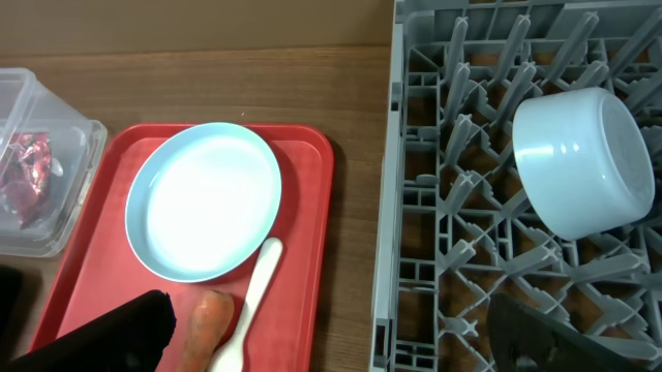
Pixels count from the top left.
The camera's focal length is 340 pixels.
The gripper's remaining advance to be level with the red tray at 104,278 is 224mm.
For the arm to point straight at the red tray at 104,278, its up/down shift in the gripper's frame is 180mm down.
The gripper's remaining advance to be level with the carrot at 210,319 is 151mm.
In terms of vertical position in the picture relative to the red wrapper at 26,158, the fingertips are further down.
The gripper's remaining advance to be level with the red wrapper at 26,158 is 271mm.
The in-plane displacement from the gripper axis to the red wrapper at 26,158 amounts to 334mm to the left and 54mm down.
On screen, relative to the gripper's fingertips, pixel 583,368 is lower.
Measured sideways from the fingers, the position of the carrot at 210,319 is 106mm to the left.
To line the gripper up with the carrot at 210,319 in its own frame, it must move 164mm down.
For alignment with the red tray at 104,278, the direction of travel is left.
